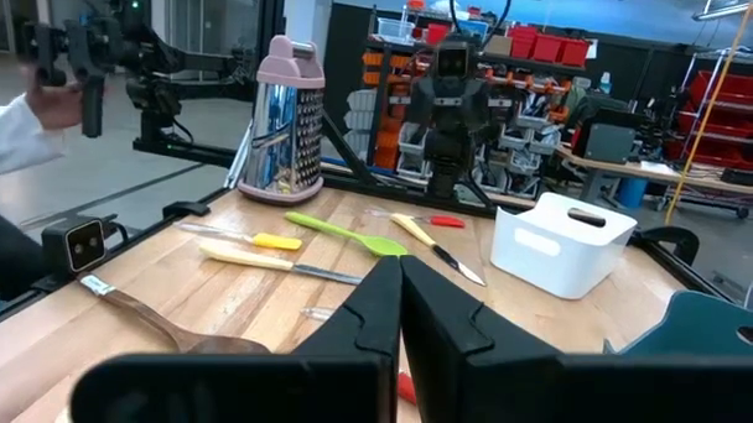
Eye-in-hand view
What distance is the dark wooden spoon at column 192, row 343 from the robot's fingertips? In m, please. Answer: 0.281
whats the distance to the green spoon at column 383, row 245 from the gripper fingers
In m, please. Answer: 0.436
